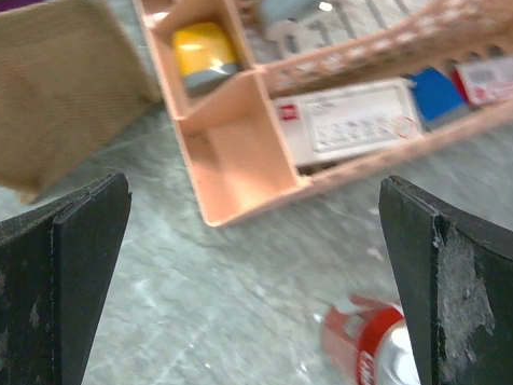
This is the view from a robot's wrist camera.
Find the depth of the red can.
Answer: 22.3 cm
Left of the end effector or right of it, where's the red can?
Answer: Right
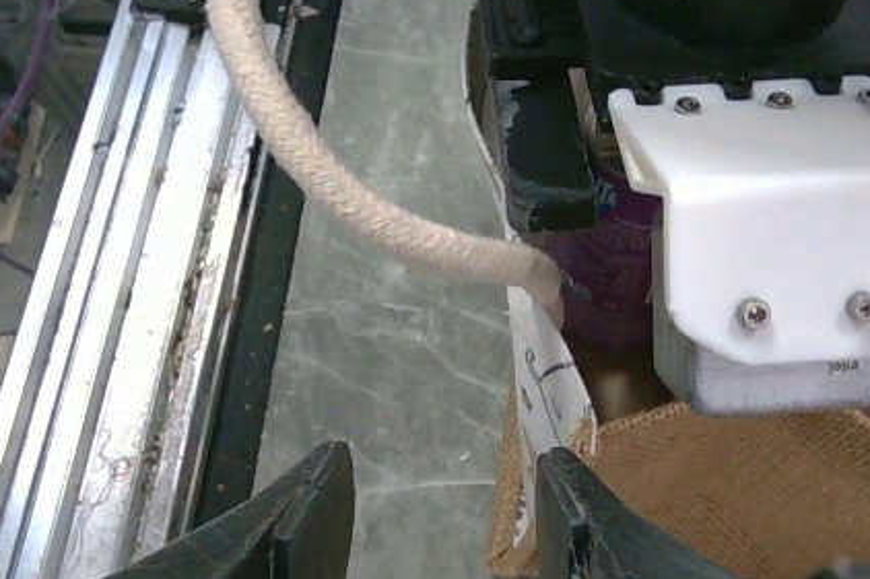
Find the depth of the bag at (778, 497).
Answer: 24.4 cm
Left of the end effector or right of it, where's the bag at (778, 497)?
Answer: Right
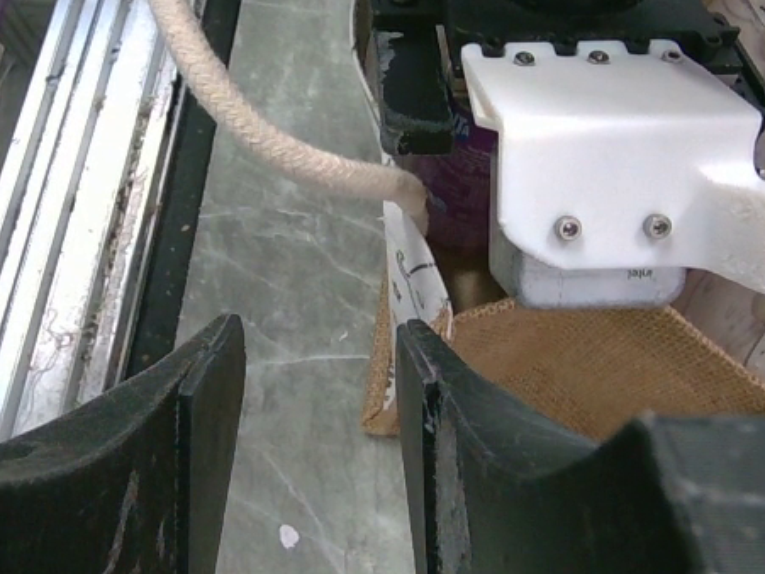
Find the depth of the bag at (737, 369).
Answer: 19.3 cm
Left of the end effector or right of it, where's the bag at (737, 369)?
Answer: Right
